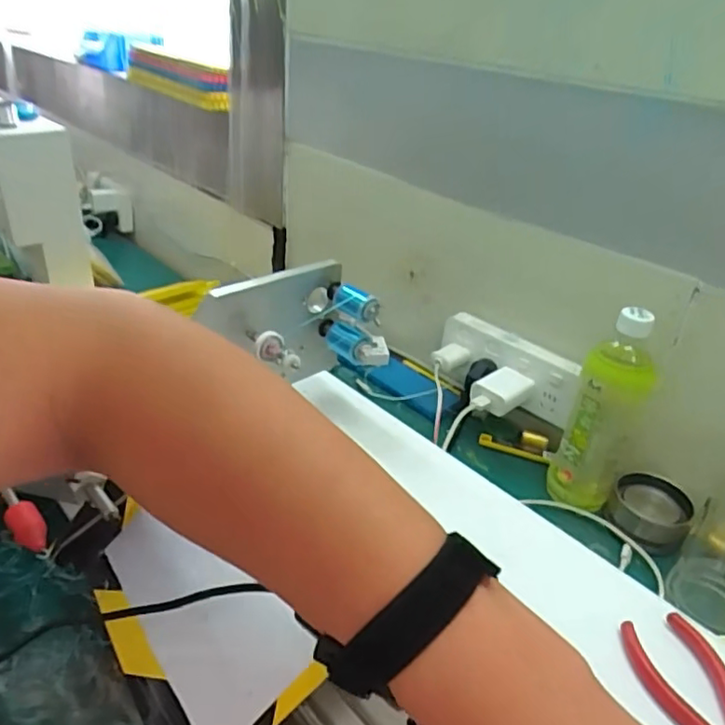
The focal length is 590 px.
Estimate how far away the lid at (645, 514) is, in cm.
60.2
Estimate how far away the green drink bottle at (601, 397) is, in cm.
59.3
